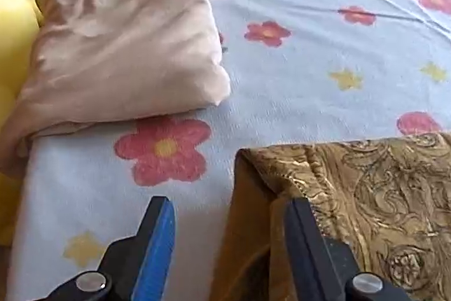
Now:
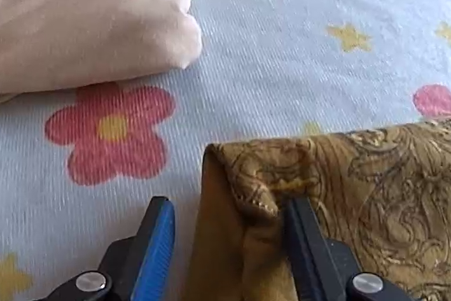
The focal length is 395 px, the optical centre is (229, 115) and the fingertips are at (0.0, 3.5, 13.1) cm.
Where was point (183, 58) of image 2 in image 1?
[217, 98]
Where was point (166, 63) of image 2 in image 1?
[205, 101]
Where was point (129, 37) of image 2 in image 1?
[177, 82]
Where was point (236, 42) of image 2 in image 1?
[256, 86]
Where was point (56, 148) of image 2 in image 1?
[123, 162]
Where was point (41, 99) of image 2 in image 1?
[110, 127]
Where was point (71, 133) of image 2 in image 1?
[134, 152]
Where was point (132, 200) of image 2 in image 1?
[180, 196]
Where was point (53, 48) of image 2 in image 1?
[121, 89]
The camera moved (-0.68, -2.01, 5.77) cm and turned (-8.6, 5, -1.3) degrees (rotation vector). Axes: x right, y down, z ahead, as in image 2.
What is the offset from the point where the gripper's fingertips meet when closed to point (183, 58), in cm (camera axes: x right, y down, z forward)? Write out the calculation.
Match in image 1: (217, 98)
Lens distortion: small
Corrected for the turn = (217, 98) rotated by (8.6, -5, 1.3) degrees = (183, 37)
Disparity in y = 37 - 58 = -21 px
Pixels from centre = 37 - 115 = -78 px
Depth = (focal length × move down - pixels from centre × move ahead) / disparity = (395 × (-2.01) - (-78) × 5.77) / (-21) = (-793.95 - (-450.06)) / (-21) = -343.89 / (-21) = 16.4 cm
Right of the camera = (x - centre x) × depth / focal length = (183 - 229) × 16.4 / 395 = -1.9 cm
Down from the camera = (y - centre y) × depth / focal length = (58 - 115) × 16.4 / 395 = -2.4 cm
Offset = (right, down, depth) - fingertips = (-1.9, -2.4, 16.4) - (0.0, 3.5, 13.1) = (-1.9, -5.9, 3.3) cm
Between the fingers? no
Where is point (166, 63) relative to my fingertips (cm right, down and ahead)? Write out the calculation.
Match in image 1: (205, 101)
Lens distortion: too large to triangulate
Depth ≈ 16.3 cm
Right of the camera = (x - centre x) × depth / focal length = (166 - 229) × 16.3 / 395 = -2.6 cm
Down from the camera = (y - centre y) × depth / focal length = (63 - 115) × 16.3 / 395 = -2.1 cm
Offset = (right, down, depth) - fingertips = (-2.6, -2.1, 16.3) - (0.0, 3.5, 13.1) = (-2.6, -5.6, 3.2) cm
Between the fingers? no
